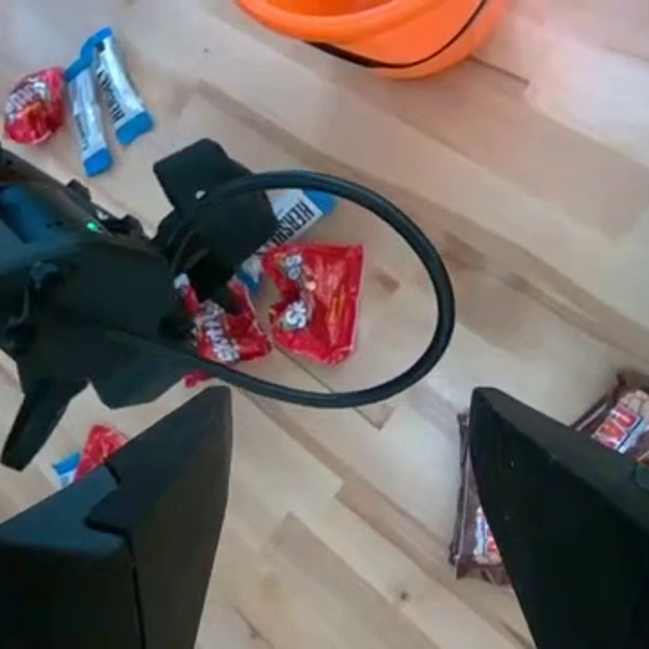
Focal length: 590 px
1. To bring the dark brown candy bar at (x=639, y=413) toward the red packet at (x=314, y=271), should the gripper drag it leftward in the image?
yes
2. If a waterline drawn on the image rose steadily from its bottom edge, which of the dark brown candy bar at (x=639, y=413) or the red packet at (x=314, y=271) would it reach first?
the dark brown candy bar
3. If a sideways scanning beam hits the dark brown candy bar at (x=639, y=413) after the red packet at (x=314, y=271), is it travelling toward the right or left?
right
